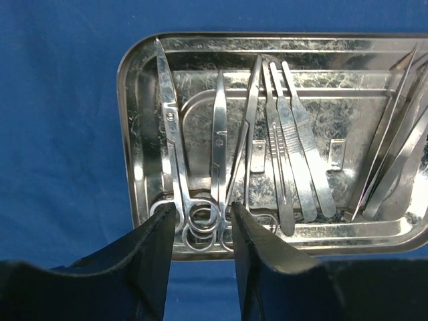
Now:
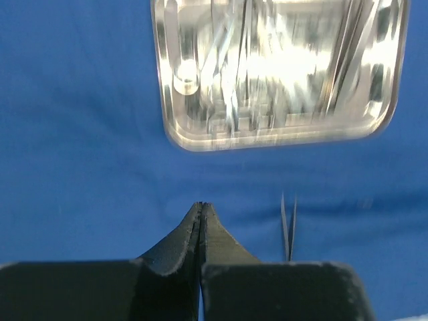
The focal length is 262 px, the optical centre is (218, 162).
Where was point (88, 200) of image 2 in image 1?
hidden
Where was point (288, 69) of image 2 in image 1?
[303, 170]
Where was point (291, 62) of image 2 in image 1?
[307, 161]
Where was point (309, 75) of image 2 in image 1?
[330, 178]
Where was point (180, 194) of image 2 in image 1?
hidden
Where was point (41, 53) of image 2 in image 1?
out of view
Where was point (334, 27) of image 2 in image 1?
[371, 119]
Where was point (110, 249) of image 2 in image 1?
out of view
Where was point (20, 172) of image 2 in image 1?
out of view
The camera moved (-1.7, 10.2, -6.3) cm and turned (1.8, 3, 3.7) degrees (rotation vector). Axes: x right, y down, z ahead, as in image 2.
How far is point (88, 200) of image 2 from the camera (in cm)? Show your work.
In image 1: hidden, so can't triangulate
Depth by eye ~ 27.3 cm
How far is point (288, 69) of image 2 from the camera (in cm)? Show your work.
In image 1: (303, 170)
Lens distortion: small
Corrected for the turn = (303, 170) rotated by (-1.8, -3, -3.7) degrees = (289, 173)
Disparity in y = 173 - 69 = 104 px
Pixels from centre = 173 - 162 = 11 px
Depth = (focal length * move down - pixels from centre * move ahead) / disparity = (262 * 10.2 - 11 * (-6.3)) / 104 = (2672.4 - (-69.3)) / 104 = 2741.7 / 104 = 26.4 cm
